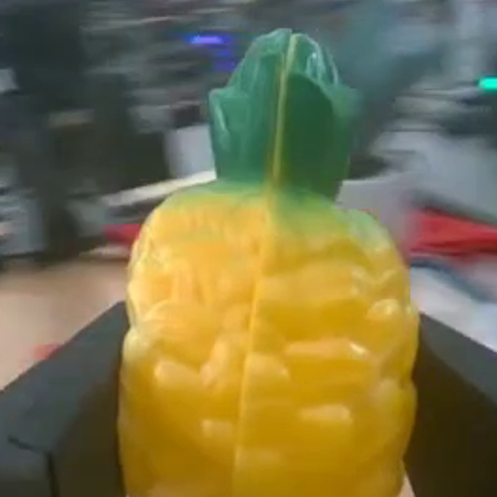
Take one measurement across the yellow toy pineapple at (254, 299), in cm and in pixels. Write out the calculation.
True span ≈ 4.1 cm
Edge pixels: (126, 296), (412, 304)
Span in the image = √((412 − 126)² + (304 − 296)²) = 286 px
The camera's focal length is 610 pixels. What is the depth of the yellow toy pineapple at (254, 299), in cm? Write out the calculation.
Distance from the camera = focal length × true span / span in the image = 610 × 4.1 / 286 = 8.7 cm
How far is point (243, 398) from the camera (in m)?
0.078
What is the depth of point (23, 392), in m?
0.072
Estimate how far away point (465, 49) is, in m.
3.407
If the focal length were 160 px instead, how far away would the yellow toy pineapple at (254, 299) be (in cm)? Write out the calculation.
Distance from the camera = focal length × true span / span in the image = 160 × 4.1 / 286 = 2.3 cm
